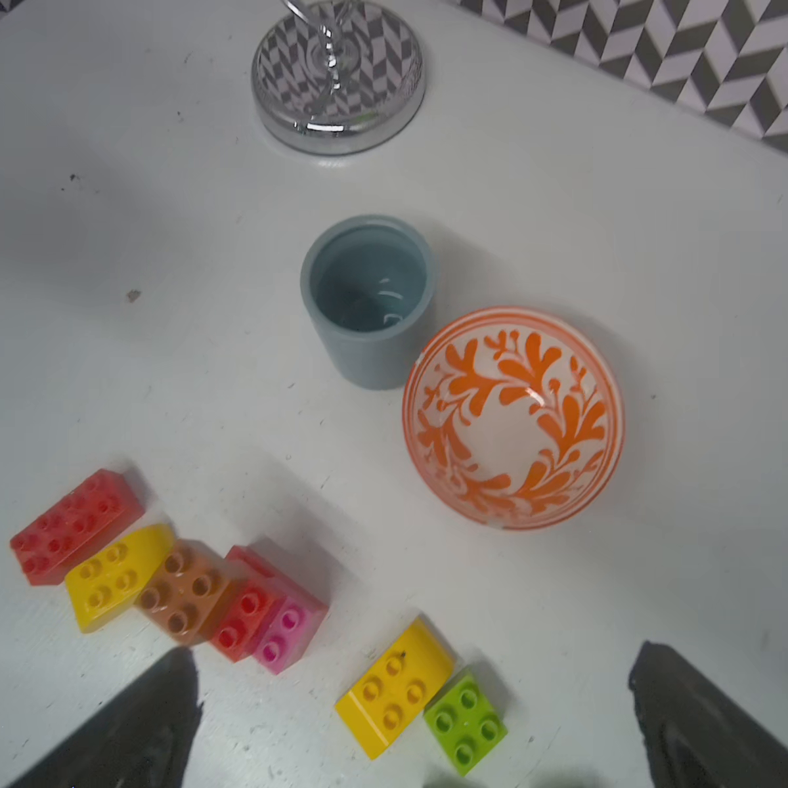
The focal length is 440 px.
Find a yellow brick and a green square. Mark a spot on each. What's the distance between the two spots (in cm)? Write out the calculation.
Yellow brick: pixel (394, 685), depth ≈ 22.8 cm
Green square: pixel (465, 723), depth ≈ 22.3 cm
Gap across the image ≈ 3.9 cm
Depth gap = 22.8 − 22.3 = 0.5 cm
Distance = √(gap across the image² + depth gap²) = √(3.9² + 0.5²) = 3.9 cm
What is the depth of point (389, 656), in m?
0.233
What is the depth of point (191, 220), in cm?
34.6
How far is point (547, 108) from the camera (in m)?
0.362
